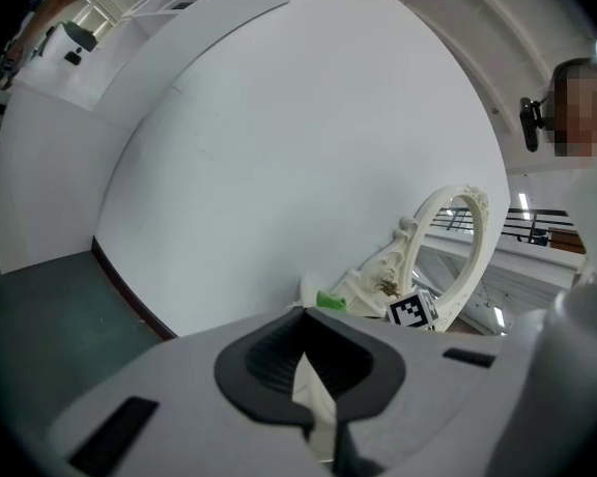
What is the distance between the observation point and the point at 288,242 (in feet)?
1.79

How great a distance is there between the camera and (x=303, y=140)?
489 mm

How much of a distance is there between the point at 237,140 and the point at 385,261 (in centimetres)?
69.5

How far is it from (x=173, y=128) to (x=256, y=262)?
652 millimetres

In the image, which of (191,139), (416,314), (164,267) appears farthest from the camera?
(164,267)

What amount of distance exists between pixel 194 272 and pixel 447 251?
412.0 centimetres

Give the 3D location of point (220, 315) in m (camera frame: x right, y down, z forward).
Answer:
(-0.327, 0.324, 0.584)

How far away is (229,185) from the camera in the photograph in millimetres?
507

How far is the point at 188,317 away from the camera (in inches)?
23.02

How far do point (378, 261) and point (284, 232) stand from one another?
0.36 meters

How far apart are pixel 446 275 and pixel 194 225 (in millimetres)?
5148

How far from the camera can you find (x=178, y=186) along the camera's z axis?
0.50 metres

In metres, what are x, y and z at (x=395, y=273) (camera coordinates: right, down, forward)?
(0.370, 0.136, 0.534)

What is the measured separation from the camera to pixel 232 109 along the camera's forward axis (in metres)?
0.46

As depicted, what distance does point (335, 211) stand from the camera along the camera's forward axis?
0.53m

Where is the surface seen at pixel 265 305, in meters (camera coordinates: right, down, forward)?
(-0.128, 0.261, 0.581)

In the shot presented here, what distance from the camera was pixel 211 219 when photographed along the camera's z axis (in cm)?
52.3

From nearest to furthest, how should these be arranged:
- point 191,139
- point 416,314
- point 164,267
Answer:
point 416,314 < point 191,139 < point 164,267

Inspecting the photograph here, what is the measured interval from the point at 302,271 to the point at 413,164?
62.3cm

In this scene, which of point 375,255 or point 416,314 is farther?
point 375,255

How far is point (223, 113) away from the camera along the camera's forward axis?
460 millimetres

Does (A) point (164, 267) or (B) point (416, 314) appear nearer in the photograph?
(B) point (416, 314)
